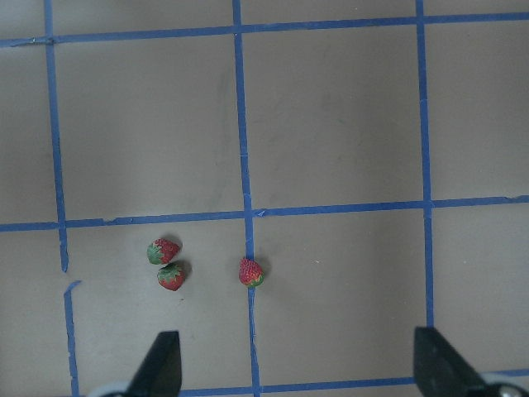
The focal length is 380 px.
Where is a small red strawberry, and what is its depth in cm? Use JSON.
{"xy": [250, 273], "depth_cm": 48.3}
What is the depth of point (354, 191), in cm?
50.5
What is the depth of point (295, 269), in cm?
51.0
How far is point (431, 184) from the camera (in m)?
0.506
